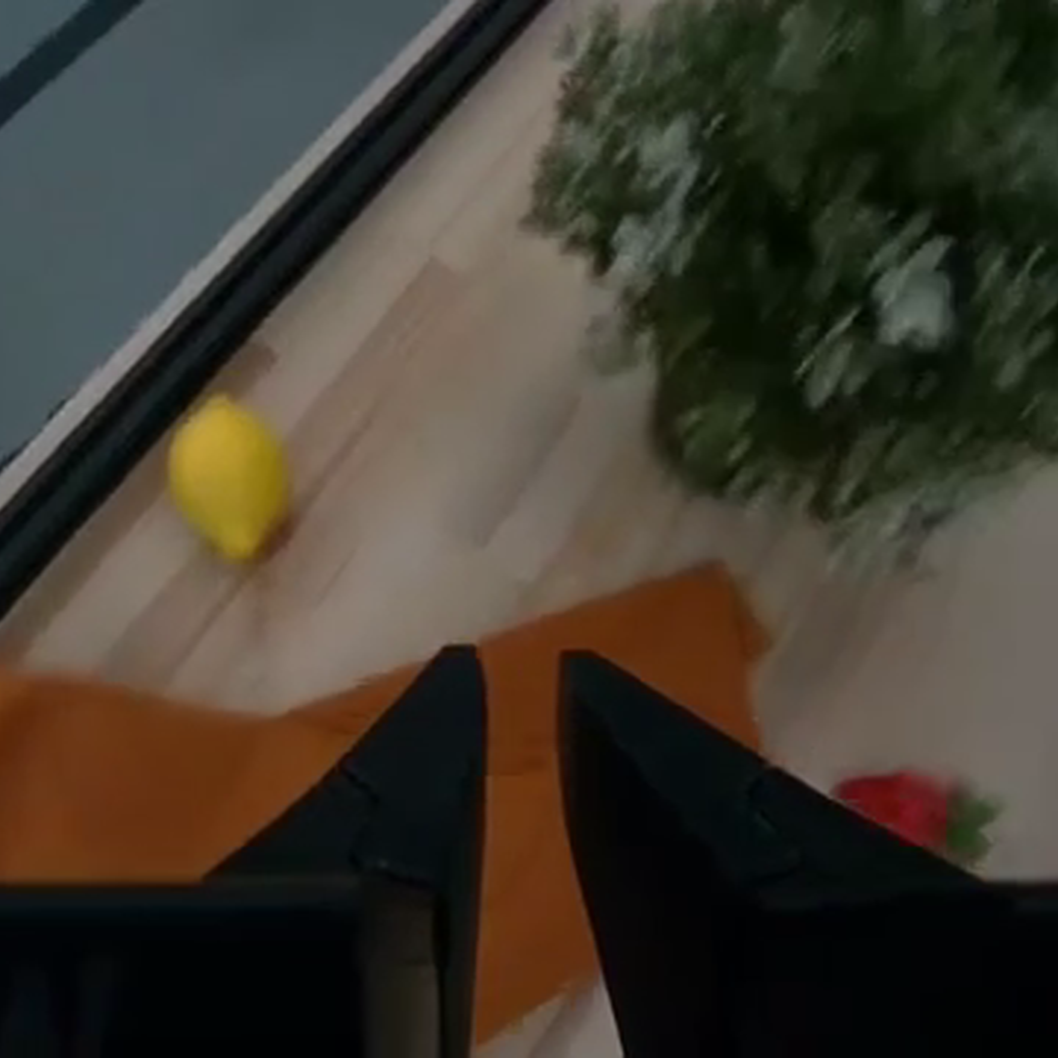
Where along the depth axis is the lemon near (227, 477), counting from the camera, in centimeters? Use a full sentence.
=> The z-distance from the camera to the lemon near (227, 477) is 33.6 centimeters.
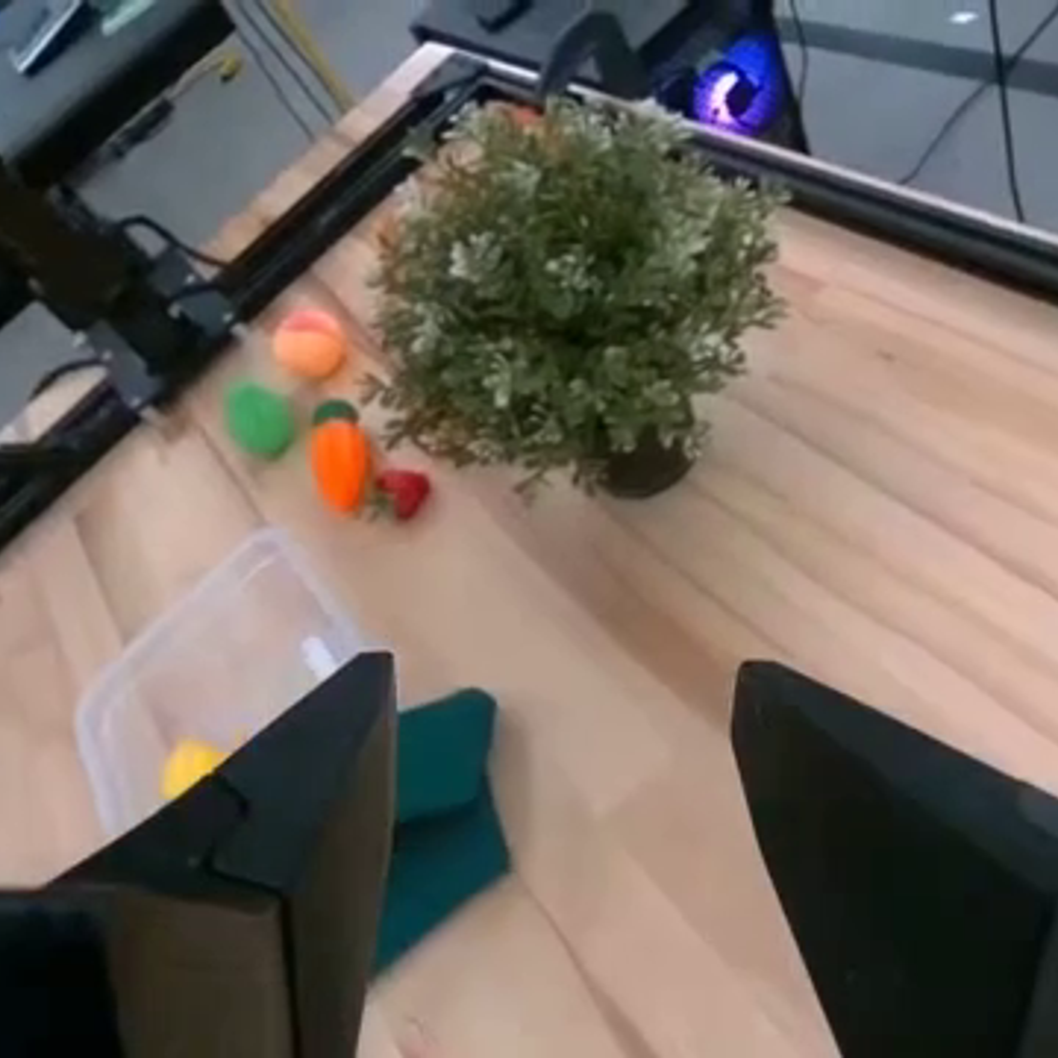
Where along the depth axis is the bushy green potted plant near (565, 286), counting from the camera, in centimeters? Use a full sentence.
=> The z-distance from the camera to the bushy green potted plant near (565, 286) is 39.0 centimeters.
